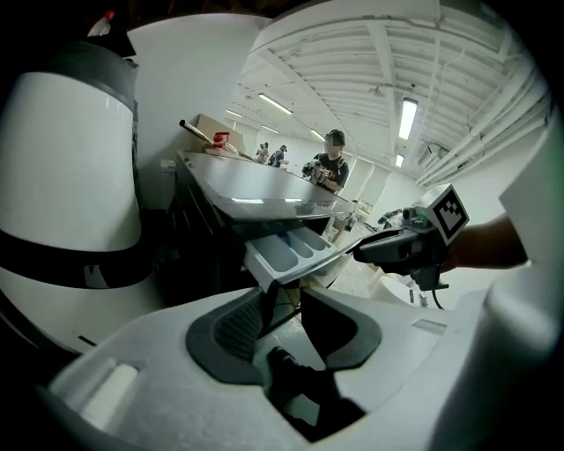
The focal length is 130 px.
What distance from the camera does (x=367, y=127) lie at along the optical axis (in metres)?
2.808

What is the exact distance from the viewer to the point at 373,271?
7.572ft

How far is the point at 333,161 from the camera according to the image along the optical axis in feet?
4.519

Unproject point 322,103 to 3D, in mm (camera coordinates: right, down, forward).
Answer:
(1034, -3034, 2608)

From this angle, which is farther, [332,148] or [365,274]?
[365,274]

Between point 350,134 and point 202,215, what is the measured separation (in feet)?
18.095

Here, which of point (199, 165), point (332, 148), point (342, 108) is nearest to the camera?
point (199, 165)

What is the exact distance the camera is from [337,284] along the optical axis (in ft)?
5.745

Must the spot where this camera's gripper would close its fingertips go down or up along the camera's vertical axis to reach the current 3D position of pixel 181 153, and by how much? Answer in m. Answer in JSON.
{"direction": "up", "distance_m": 0.284}

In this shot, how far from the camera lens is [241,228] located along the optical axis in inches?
5.13

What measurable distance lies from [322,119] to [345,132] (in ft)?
3.143

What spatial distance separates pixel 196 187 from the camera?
0.575ft

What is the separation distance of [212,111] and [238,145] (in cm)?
46.6

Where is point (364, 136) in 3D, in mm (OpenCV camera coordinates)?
(2680, -2818, 3425)

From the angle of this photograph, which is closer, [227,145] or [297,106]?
[227,145]

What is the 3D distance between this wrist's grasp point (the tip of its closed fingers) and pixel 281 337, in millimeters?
936

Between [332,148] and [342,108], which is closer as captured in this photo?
[332,148]

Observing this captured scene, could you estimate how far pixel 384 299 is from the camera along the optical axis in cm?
125.9

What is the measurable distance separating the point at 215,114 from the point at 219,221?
1599 millimetres

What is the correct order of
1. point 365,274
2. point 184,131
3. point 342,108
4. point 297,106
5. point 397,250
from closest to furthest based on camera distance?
point 397,250 < point 184,131 < point 365,274 < point 342,108 < point 297,106

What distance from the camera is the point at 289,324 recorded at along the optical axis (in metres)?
0.827

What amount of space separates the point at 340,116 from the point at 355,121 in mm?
445

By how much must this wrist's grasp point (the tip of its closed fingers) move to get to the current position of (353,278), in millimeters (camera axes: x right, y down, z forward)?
(1201, 871, 1855)

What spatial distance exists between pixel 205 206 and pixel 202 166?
0.189 metres

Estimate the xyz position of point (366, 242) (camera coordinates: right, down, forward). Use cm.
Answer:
(16.5, 3.8, 23.2)

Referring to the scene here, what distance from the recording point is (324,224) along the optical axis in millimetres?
259

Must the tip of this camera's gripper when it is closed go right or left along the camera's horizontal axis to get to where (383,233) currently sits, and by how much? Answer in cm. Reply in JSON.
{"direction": "right", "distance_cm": 19.6}
